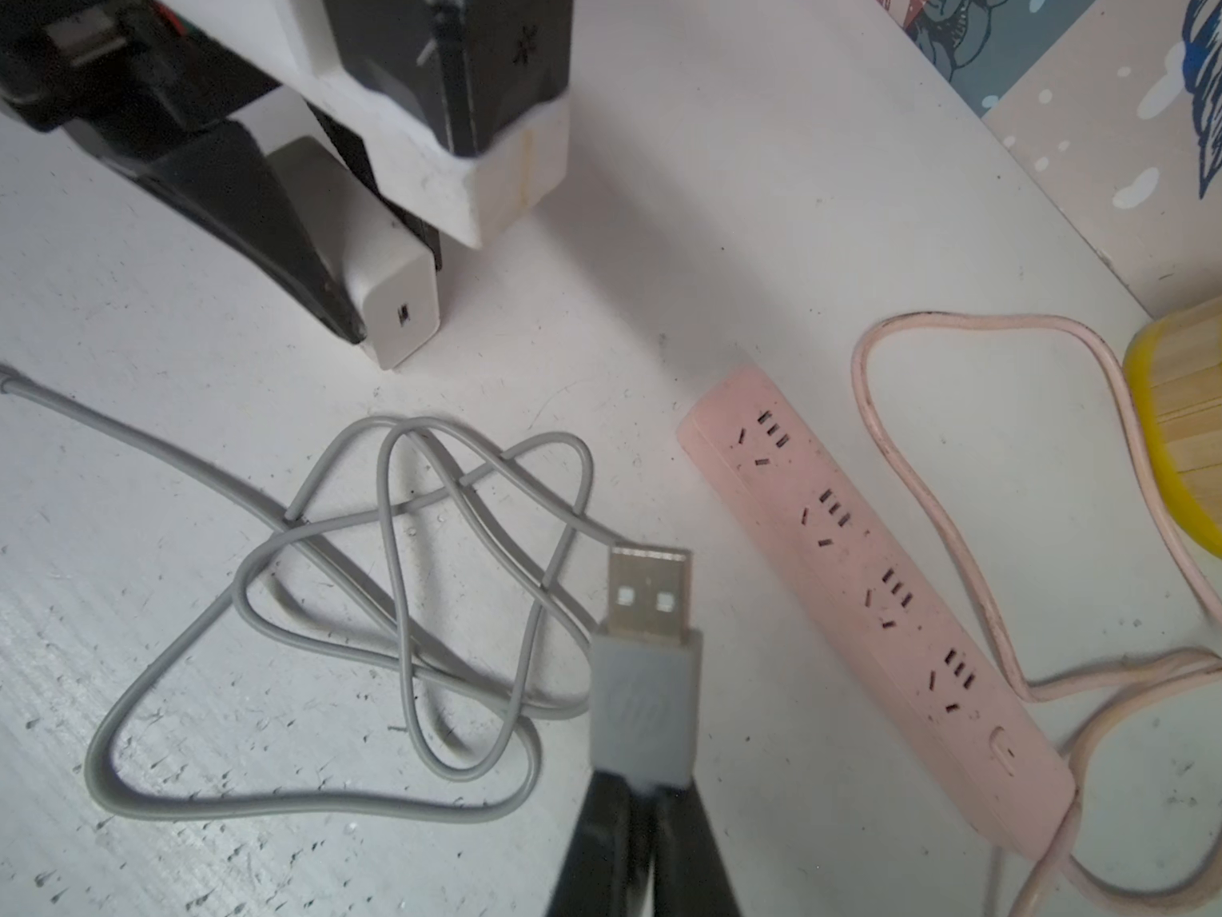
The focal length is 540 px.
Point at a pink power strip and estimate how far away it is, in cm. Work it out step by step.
Pixel: (955, 708)
Edges: (710, 392), (1052, 835)
Size in pixels = √((1052 - 710)² + (835 - 392)²) = 560 px
Actual size ≈ 22.7 cm
Depth = focal length × actual size / size in pixels = 540 × 22.7 / 560 = 21.9 cm
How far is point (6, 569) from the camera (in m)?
0.176
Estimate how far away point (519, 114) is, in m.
0.092
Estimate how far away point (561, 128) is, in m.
0.104
